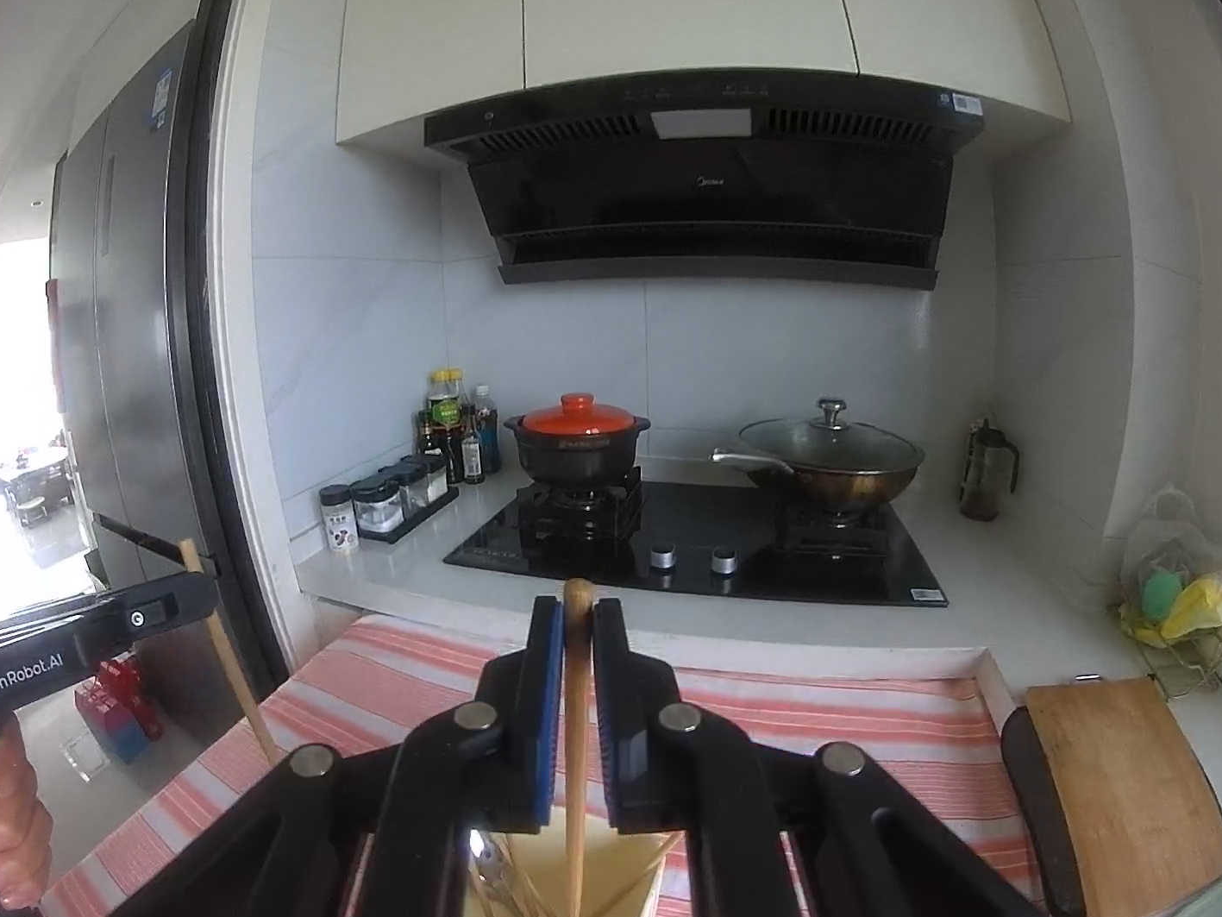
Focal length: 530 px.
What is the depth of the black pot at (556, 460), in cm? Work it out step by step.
Physical size ≈ 19.8 cm
Edge pixels: (518, 452), (634, 454)
Apparent size = √((634 - 518)² + (454 - 452)²) = 116 px
Depth = focal length × physical size / apparent size = 530 × 19.8 / 116 = 90.5 cm
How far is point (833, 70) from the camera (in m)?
0.516
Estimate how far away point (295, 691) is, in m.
0.571
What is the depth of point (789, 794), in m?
0.063
